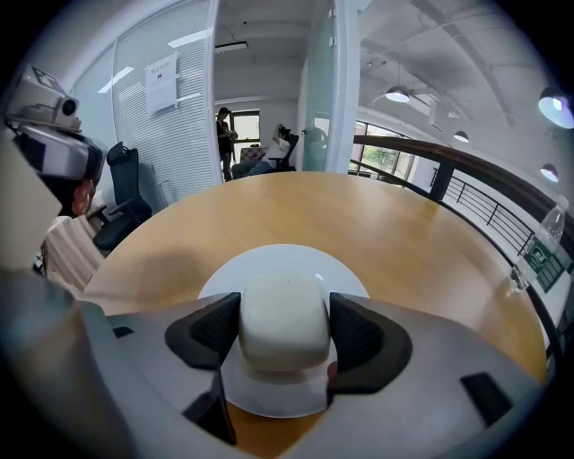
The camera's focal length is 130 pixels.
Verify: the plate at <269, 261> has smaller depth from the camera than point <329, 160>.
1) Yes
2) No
1) Yes
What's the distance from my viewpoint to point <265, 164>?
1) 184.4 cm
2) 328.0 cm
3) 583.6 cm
1) 184.4 cm
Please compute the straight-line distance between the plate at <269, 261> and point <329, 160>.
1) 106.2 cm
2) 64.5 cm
1) 106.2 cm
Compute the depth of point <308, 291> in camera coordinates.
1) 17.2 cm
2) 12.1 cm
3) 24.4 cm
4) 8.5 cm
4) 8.5 cm
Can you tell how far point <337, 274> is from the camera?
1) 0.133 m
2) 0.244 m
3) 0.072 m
1) 0.133 m
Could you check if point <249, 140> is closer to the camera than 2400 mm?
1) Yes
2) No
2) No
